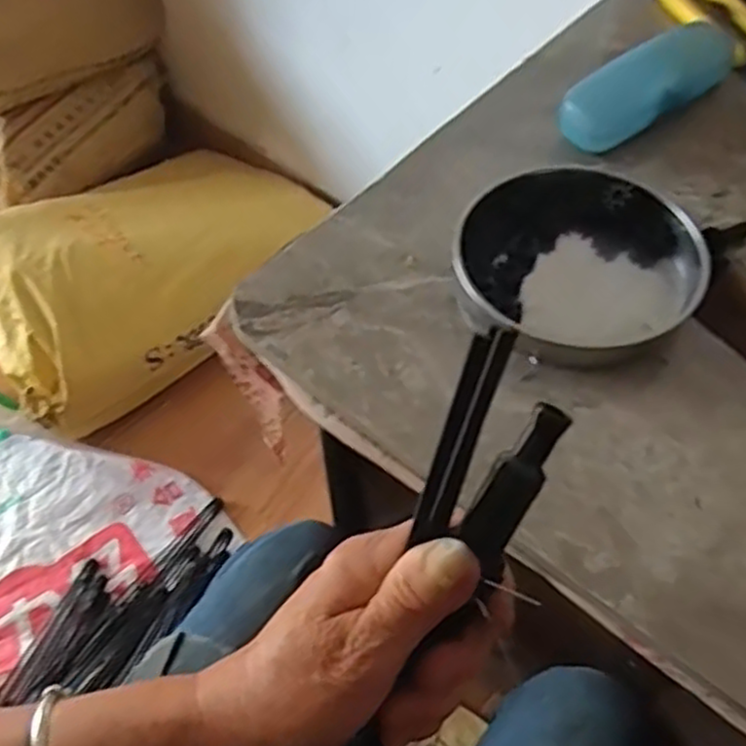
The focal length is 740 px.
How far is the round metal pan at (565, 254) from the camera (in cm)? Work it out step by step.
Edge pixels: (451, 266), (712, 266)
True span ≈ 15.3 cm
Apparent span = 712 - 451 = 261 px
Depth = focal length * true span / apparent span = 740 * 15.3 / 261 = 43.4 cm
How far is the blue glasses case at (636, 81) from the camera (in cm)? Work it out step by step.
Edge pixels: (563, 136), (728, 33)
True span ≈ 13.6 cm
Apparent span = sqrt((728 - 563)^2 + (136 - 33)^2) = 195 px
Depth = focal length * true span / apparent span = 740 * 13.6 / 195 = 51.6 cm
